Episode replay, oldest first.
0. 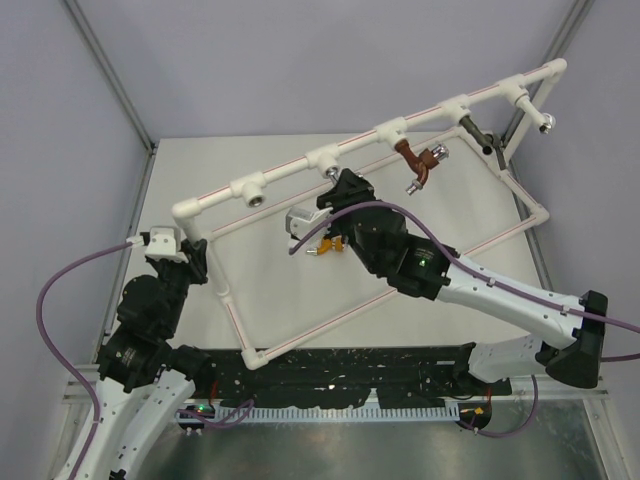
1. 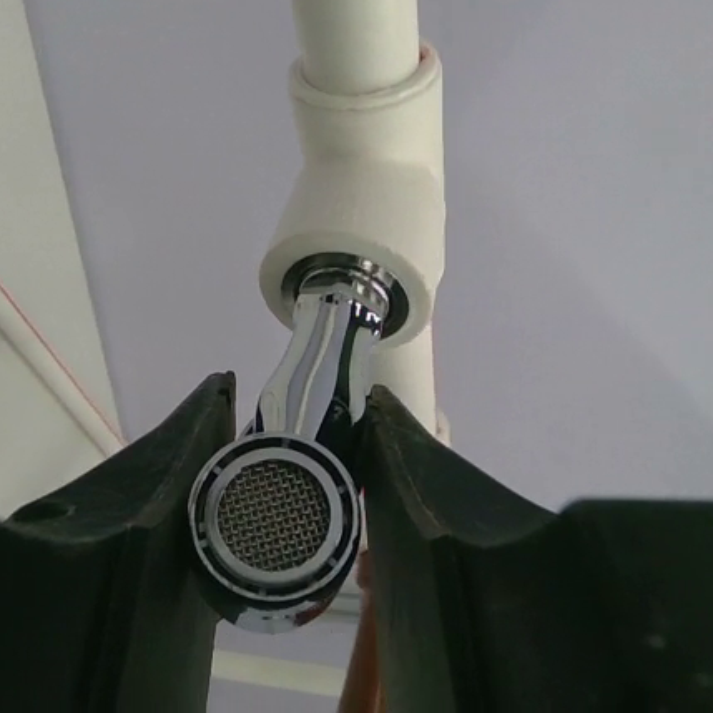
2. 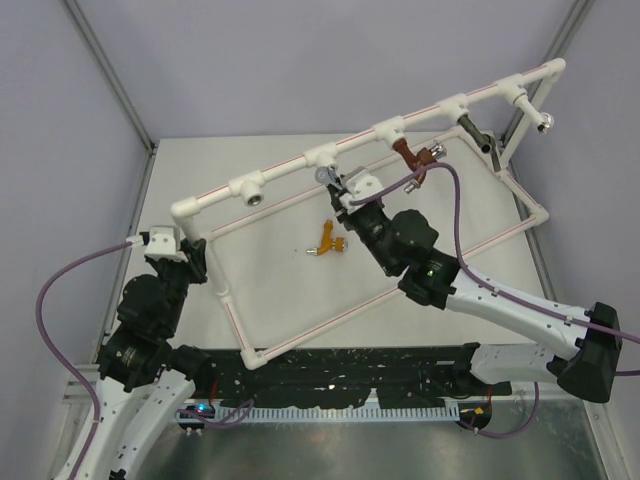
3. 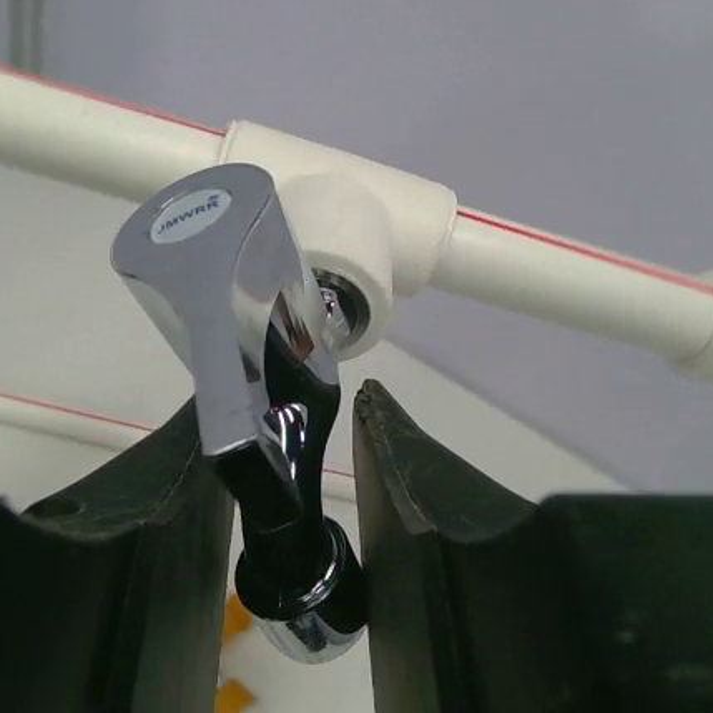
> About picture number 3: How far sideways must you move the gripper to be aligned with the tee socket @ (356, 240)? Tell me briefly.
It comes to 1.4 centimetres to the right.
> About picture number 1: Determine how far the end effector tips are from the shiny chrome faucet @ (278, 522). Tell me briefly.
Close to 5.0 centimetres.
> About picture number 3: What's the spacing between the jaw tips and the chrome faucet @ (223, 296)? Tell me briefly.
Close to 6.5 centimetres.
